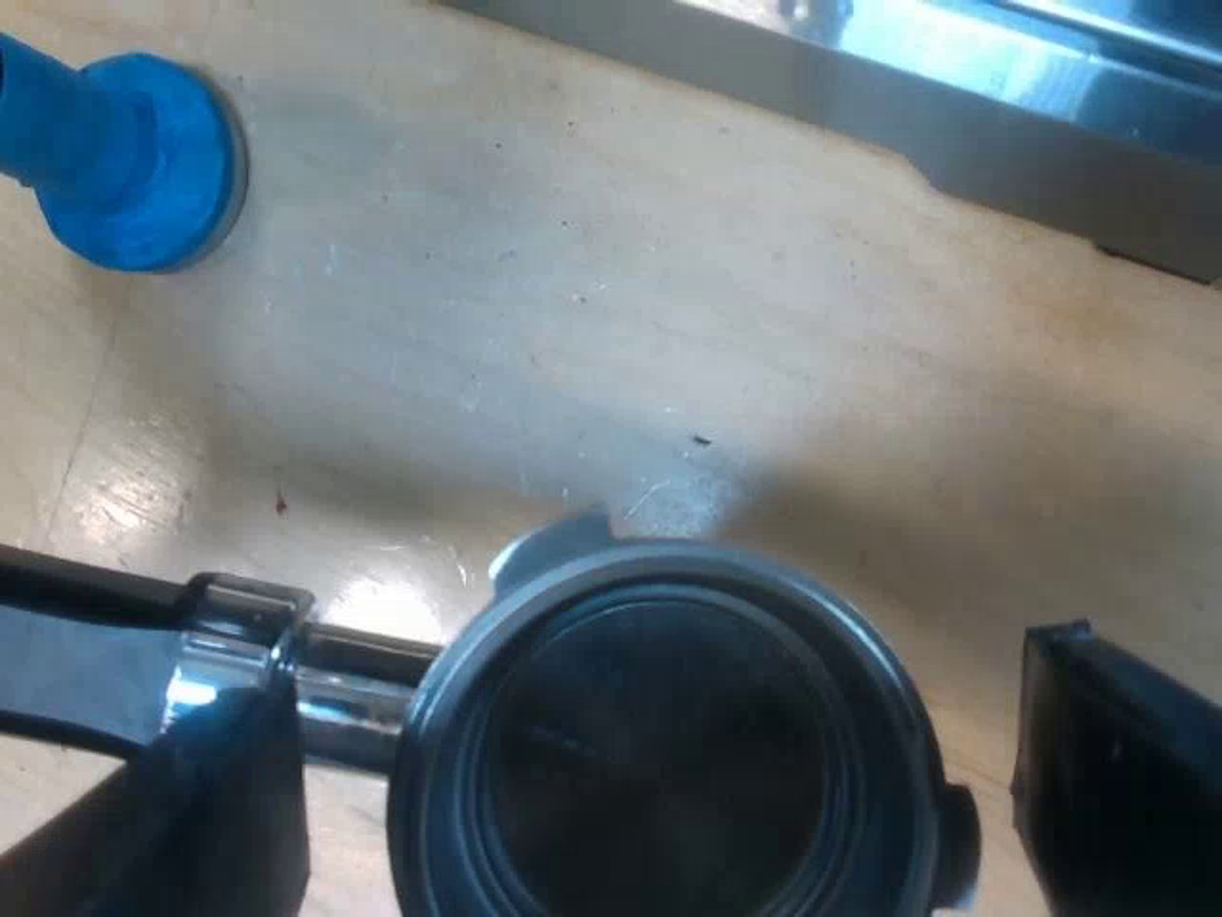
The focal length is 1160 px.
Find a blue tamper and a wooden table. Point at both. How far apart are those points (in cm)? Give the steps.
Blue tamper: at (136, 161), depth ≈ 26.0 cm
Wooden table: at (575, 325), depth ≈ 26.8 cm
Difference across the image ≈ 10.3 cm
Depth difference = 26.8 − 26.0 = 0.8 cm
Straight-line distance = √(difference across the image² + depth difference²) = √(10.3² + 0.8²) = 10.3 cm
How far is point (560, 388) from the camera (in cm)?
26.9
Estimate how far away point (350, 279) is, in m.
0.279
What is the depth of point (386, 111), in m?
0.277
